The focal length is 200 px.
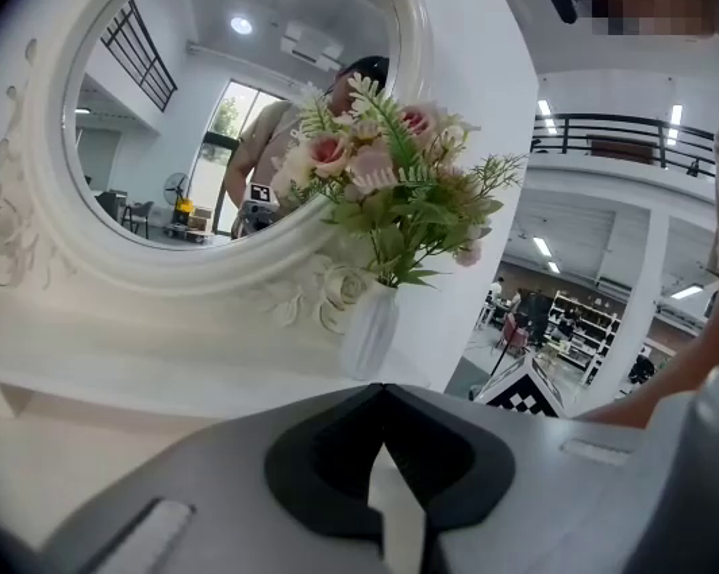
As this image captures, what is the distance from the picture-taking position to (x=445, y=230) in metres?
0.223

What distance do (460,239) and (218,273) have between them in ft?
0.951

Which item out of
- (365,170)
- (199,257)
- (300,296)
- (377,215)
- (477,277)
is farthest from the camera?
(477,277)

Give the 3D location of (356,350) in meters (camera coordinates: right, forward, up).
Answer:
(-0.005, 0.238, -0.076)

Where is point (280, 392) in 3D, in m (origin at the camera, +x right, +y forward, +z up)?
(-0.088, 0.203, -0.114)

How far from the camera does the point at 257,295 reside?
24.7 cm

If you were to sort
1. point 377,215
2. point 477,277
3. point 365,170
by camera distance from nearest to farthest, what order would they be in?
point 365,170 → point 377,215 → point 477,277

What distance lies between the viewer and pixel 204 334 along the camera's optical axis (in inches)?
8.96

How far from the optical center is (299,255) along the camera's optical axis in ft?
0.793

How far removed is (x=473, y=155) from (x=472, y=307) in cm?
47.2

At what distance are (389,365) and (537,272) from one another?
16.583 ft

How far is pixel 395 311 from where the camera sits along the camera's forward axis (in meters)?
0.241

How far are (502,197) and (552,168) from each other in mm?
2415

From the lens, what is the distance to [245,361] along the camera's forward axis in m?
0.228

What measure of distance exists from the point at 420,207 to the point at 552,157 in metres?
3.064

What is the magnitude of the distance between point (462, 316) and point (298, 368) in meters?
0.553

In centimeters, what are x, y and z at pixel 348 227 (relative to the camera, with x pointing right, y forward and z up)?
(-1.0, 16.8, 5.0)

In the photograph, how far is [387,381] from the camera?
276 mm

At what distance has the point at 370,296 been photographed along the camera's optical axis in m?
0.236

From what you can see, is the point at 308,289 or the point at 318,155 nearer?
the point at 318,155

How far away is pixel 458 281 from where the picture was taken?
20.35 inches

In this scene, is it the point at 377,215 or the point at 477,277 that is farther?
the point at 477,277

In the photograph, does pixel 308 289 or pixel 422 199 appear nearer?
pixel 422 199
